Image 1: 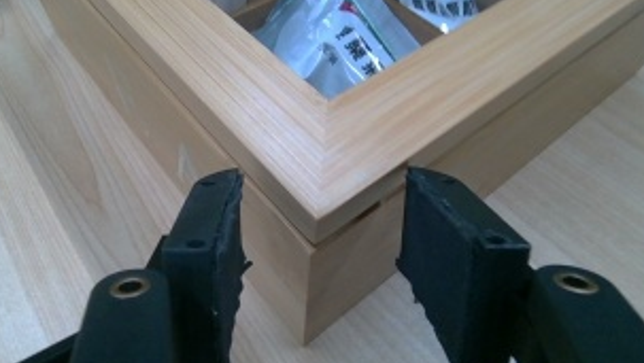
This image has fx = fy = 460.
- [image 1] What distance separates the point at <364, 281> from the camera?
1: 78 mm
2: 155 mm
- 2
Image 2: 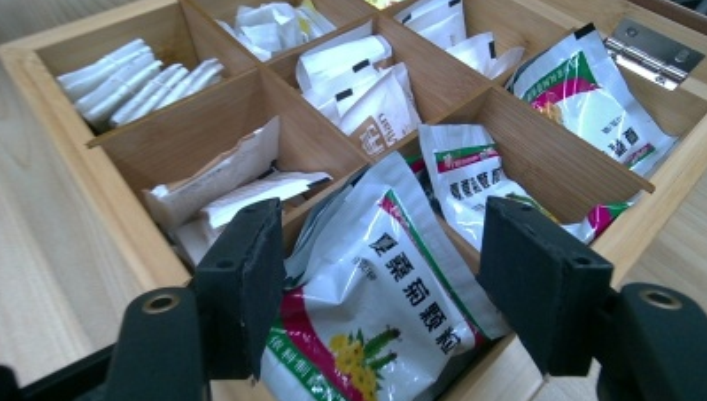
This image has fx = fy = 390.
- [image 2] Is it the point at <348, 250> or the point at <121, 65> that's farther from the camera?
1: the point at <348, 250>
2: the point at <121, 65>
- 2
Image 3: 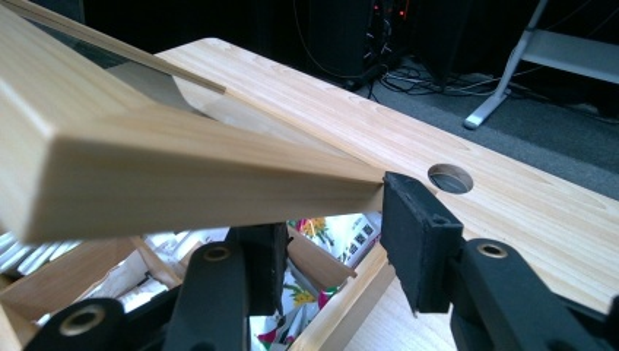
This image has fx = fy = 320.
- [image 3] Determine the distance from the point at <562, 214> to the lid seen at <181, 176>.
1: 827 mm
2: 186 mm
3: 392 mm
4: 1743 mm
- 3
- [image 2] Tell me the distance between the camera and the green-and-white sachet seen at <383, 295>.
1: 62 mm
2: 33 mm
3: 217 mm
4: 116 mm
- 4
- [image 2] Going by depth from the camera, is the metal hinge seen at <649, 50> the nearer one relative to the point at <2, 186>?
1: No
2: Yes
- 2
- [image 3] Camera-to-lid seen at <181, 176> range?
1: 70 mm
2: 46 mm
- 2
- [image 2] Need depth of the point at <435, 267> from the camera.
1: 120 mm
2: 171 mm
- 1
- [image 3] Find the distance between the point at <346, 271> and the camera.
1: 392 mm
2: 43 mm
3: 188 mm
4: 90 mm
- 3
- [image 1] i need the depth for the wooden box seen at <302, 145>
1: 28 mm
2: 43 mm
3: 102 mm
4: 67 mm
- 3
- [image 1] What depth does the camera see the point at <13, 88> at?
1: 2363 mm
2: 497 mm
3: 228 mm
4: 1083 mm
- 3
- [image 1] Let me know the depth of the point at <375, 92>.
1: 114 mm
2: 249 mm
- 1
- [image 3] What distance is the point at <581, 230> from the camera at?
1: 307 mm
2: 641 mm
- 1
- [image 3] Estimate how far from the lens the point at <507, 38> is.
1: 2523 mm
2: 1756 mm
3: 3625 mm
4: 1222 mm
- 2
